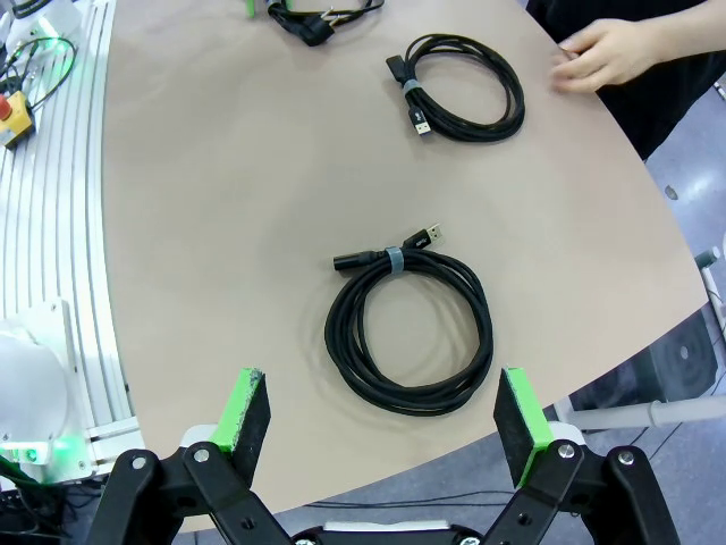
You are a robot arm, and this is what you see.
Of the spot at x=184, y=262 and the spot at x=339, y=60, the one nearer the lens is the spot at x=184, y=262.
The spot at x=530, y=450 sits 3.7 inches from the camera.
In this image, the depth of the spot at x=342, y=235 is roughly 14.0 inches.
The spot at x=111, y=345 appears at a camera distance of 17.8 inches.
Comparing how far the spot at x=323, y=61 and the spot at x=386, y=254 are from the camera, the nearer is the spot at x=386, y=254.
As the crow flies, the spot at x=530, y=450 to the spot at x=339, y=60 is 17.7 inches.
